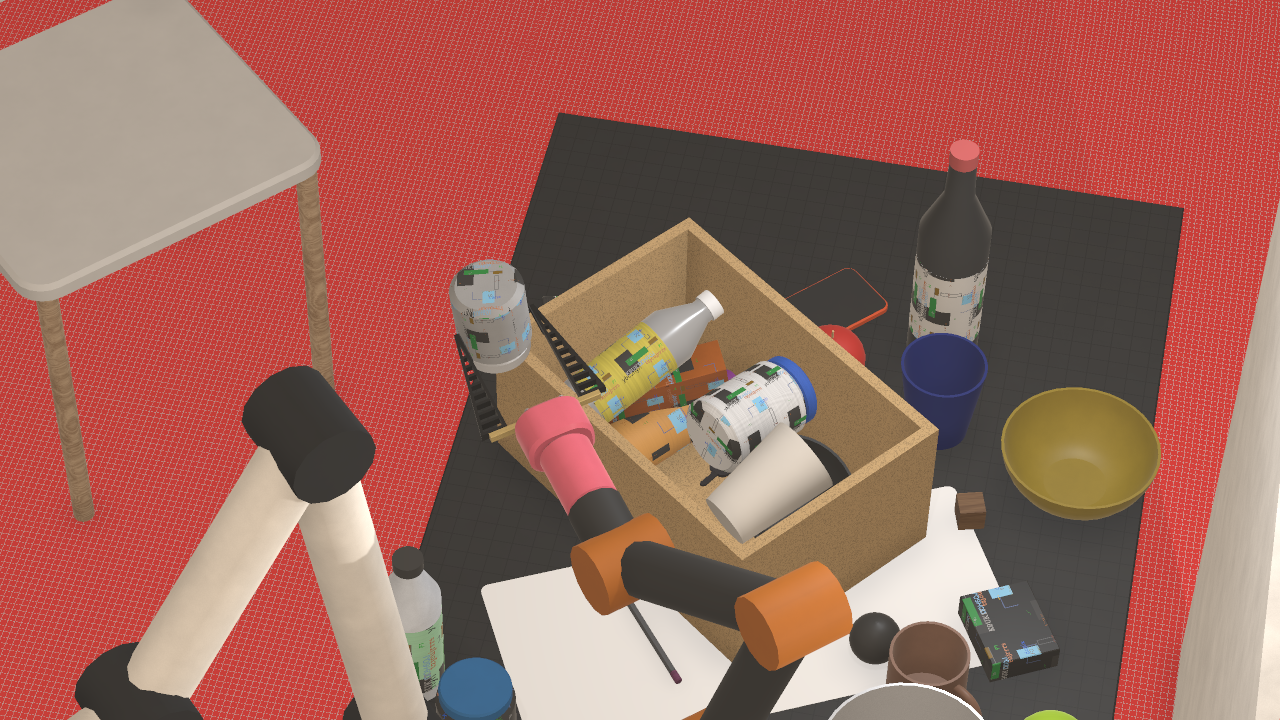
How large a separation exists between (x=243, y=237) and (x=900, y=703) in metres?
1.880

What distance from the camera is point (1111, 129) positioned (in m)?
5.057

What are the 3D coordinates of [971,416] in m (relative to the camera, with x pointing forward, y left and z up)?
(3.554, -0.347, -0.059)

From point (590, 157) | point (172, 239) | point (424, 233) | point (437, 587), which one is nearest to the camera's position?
point (437, 587)

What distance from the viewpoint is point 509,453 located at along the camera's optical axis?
11.688ft

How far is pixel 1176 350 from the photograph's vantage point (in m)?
4.762

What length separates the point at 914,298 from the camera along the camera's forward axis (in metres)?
3.594

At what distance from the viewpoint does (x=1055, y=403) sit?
3559 mm

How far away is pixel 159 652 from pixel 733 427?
2.647 feet

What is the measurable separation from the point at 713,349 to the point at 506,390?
0.217 meters

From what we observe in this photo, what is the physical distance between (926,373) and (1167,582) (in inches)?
40.47

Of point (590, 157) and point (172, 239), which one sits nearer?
point (590, 157)

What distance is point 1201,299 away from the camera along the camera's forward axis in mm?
4828

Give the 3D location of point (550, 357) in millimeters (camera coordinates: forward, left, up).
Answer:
(3517, 93, 3)

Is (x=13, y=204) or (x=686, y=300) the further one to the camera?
(x=13, y=204)

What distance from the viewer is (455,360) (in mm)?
4732

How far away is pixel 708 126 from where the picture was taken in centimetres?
505.0
